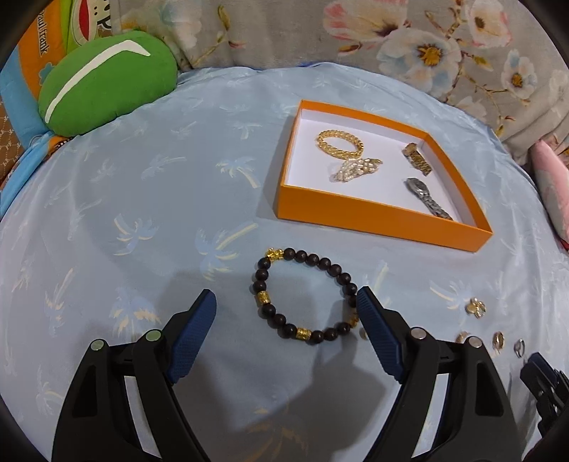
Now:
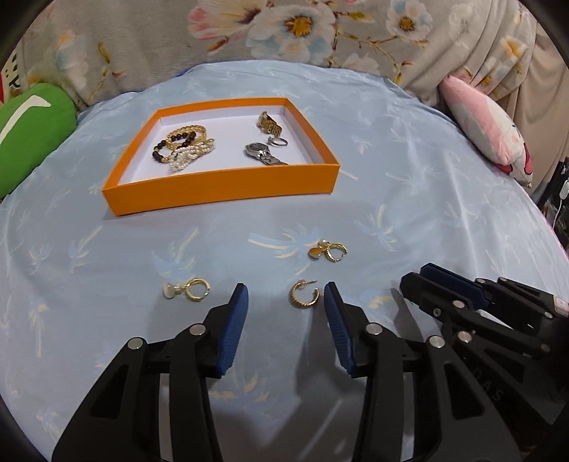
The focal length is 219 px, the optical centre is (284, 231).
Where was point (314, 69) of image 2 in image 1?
[435, 103]
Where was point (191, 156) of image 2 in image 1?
[358, 171]
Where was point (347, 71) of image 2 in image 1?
[460, 112]
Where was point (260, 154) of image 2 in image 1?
[422, 193]
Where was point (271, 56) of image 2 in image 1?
[397, 76]
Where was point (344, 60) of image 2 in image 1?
[459, 99]
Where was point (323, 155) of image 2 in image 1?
[475, 215]
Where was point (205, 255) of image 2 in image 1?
[396, 295]
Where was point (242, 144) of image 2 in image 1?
[398, 173]
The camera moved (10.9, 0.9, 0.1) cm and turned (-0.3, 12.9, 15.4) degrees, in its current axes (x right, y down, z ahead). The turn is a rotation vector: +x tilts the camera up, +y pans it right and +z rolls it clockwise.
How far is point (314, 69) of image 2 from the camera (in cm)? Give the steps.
Match in image 1: (435, 103)
Lens distortion: too large to triangulate
Depth ≈ 42.5 cm
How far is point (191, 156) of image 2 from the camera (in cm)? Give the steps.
Match in image 1: (358, 171)
Lens distortion: too large to triangulate
Depth ≈ 21.0 cm
